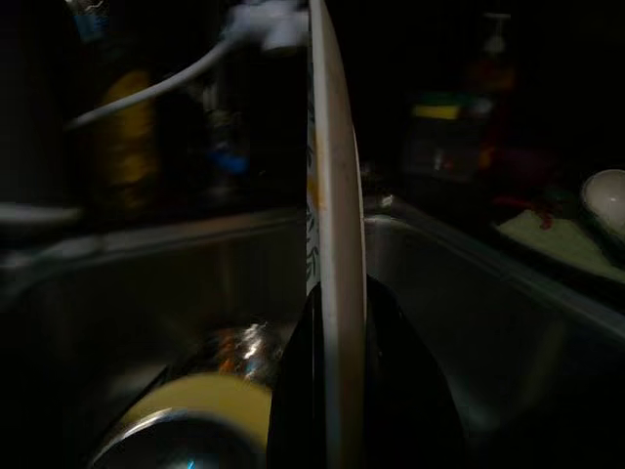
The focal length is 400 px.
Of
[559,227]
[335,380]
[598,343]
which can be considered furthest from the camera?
[559,227]

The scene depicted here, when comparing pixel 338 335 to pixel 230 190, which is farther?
pixel 230 190

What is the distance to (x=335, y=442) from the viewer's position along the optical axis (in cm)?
6.3

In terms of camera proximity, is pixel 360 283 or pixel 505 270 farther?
pixel 505 270

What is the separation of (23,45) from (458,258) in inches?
19.73

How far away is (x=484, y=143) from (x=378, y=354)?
2.101 feet

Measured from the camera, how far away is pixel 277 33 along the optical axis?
12.46 inches

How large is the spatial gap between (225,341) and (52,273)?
20.6 cm

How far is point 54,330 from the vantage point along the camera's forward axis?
15.03 inches

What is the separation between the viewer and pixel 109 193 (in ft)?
1.53

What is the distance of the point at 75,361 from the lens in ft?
1.35

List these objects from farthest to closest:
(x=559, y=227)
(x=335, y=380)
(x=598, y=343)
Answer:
(x=559, y=227), (x=598, y=343), (x=335, y=380)

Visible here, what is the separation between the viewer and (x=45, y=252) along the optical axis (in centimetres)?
40.1

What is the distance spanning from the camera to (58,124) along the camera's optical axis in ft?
1.24

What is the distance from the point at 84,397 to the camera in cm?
41.9

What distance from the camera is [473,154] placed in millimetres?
642

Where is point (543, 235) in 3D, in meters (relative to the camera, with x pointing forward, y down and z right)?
(0.490, 0.015, 0.287)

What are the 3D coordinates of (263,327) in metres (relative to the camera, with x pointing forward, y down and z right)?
(0.532, 0.139, -0.067)

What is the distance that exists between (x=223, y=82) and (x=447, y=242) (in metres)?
0.35

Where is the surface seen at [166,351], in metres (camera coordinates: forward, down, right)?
(0.490, 0.158, -0.182)

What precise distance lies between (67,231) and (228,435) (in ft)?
0.87

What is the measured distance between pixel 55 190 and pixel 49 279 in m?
0.09

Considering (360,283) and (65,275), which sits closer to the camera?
(360,283)
